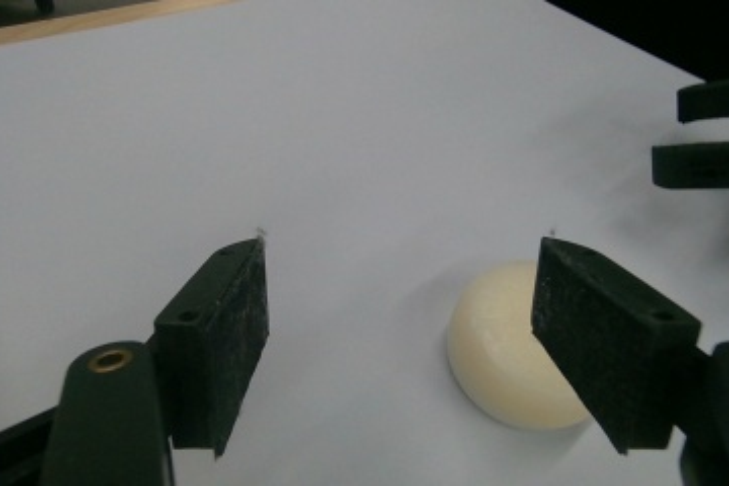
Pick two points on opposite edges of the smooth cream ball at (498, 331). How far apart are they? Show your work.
True size ≈ 6.0 cm
Edges: (480, 278), (533, 429)
Size in the image = sqrt((533 - 480)^2 + (429 - 278)^2) = 160 px
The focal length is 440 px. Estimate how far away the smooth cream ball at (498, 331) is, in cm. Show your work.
Depth = focal length * true size / size in the image = 440 * 6.0 / 160 = 16.5 cm
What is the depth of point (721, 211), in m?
0.270
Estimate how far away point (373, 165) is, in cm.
26.6
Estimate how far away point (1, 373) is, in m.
0.169
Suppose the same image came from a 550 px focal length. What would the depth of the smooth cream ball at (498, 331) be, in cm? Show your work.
Depth = focal length * true size / size in the image = 550 * 6.0 / 160 = 20.6 cm
